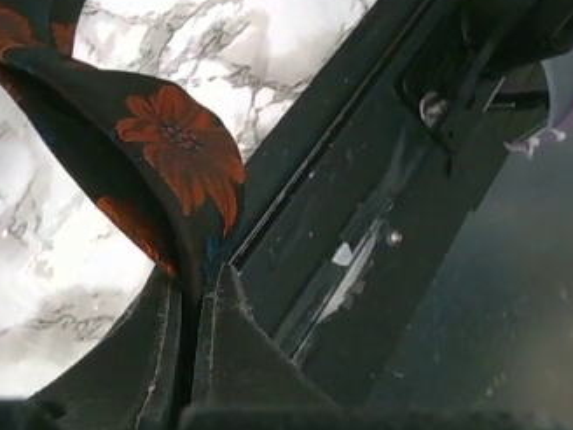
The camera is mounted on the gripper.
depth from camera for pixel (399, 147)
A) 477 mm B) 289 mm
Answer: A
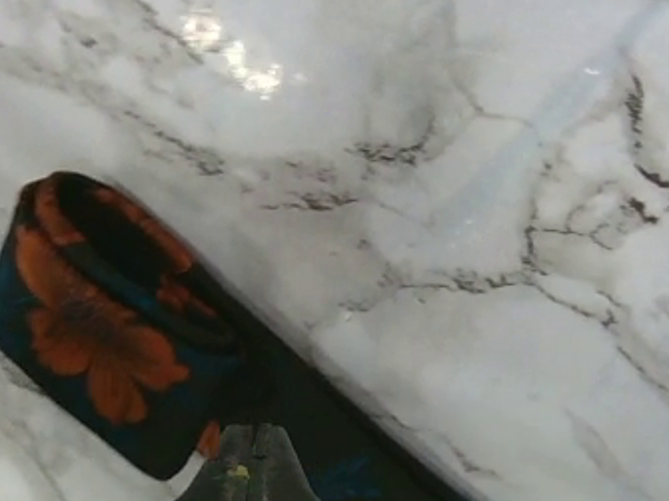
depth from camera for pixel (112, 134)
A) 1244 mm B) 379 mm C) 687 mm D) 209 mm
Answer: D
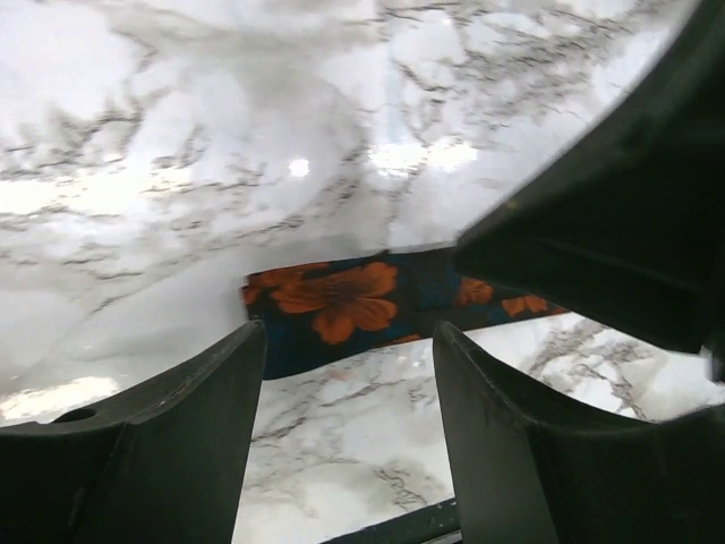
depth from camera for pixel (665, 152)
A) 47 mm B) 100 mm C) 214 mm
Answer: B
